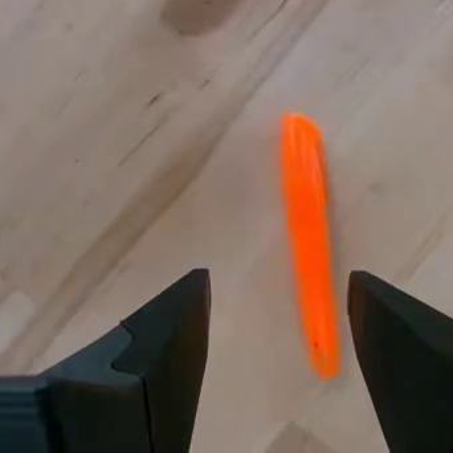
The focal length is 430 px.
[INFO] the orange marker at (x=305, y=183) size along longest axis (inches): 3.6
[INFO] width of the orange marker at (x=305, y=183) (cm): 1.2
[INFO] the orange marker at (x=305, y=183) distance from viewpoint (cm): 14.1
